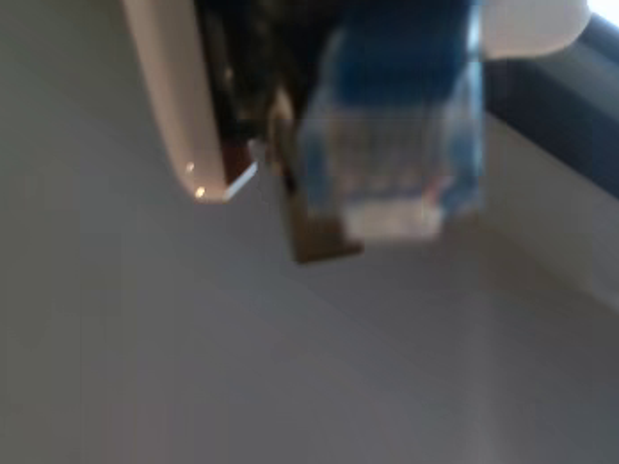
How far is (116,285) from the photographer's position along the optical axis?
115.7cm

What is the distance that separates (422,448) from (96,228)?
0.43 m

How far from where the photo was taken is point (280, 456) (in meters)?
1.08

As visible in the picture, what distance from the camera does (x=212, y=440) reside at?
1.07m

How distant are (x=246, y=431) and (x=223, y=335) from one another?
0.12 metres

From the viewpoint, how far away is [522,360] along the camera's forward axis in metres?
1.29

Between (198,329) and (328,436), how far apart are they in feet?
0.59

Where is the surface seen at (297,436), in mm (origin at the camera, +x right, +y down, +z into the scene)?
(-12, 211, 1109)

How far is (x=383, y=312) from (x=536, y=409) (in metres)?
0.21

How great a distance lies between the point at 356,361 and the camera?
120.3 centimetres

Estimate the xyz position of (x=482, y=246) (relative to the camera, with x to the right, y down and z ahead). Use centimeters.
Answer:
(22.5, 1.9, 140.5)

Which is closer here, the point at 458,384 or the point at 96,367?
the point at 96,367

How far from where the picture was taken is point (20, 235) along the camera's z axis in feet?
3.80

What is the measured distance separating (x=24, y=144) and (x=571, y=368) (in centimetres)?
70.3

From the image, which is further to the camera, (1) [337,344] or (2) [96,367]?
(1) [337,344]

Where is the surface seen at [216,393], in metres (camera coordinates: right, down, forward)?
(-0.096, 0.167, 1.108)

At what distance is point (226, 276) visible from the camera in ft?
4.01

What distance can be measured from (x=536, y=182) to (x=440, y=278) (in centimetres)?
34.0

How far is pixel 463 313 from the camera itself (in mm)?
1311

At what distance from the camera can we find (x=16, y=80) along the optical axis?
4.378 feet
